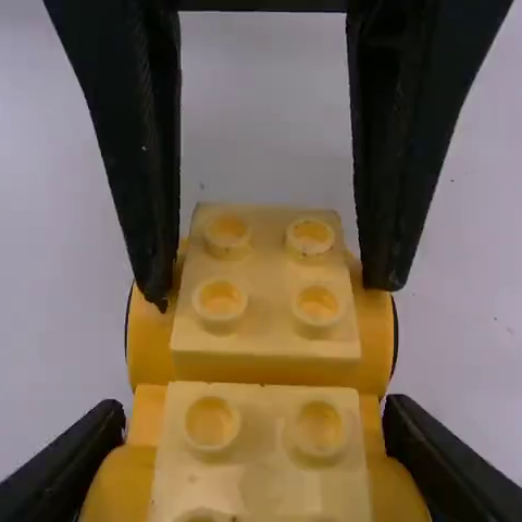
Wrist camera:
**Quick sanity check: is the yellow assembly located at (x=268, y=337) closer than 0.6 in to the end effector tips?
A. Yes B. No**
B

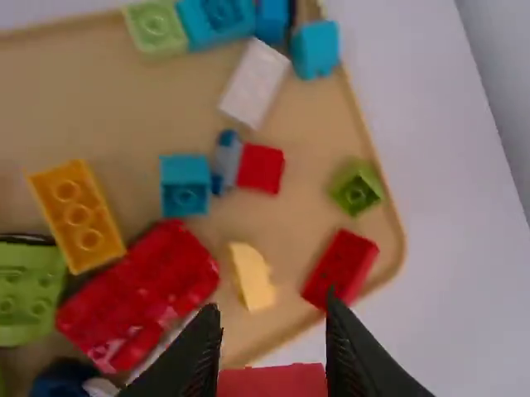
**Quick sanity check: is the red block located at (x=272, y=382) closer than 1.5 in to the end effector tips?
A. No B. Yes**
B

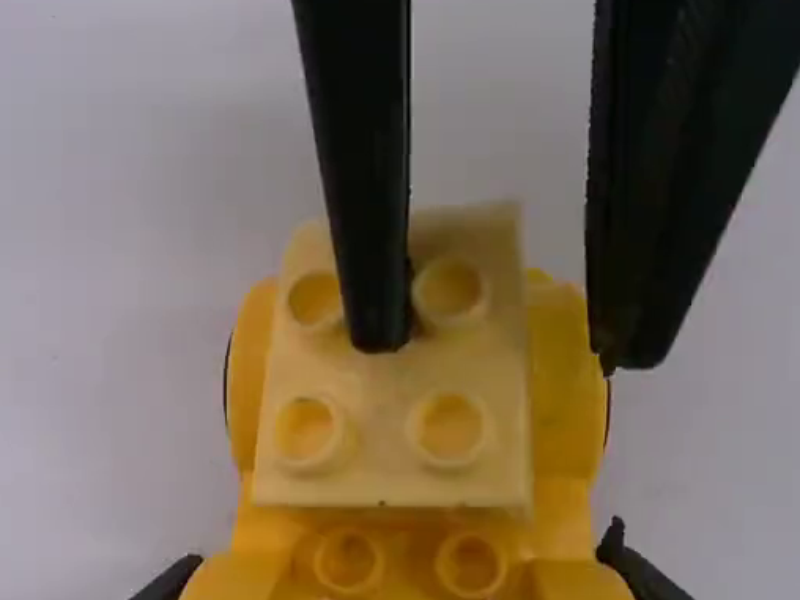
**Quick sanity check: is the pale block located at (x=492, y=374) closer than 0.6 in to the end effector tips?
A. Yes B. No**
B

